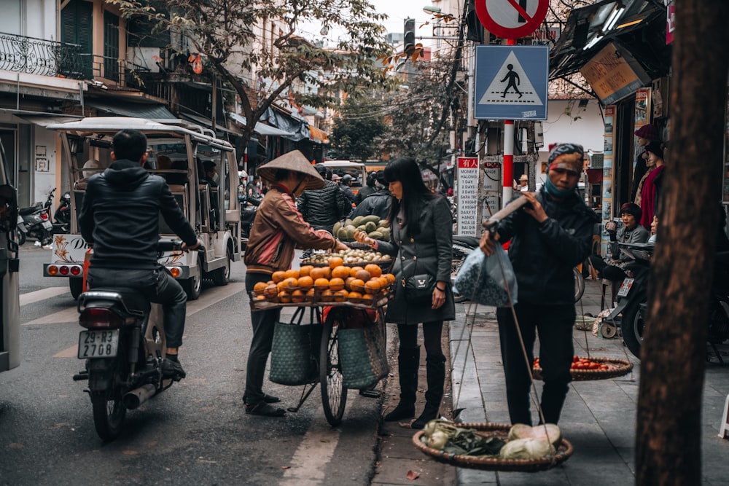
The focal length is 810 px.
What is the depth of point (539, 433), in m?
4.070
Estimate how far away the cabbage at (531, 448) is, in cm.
383.2
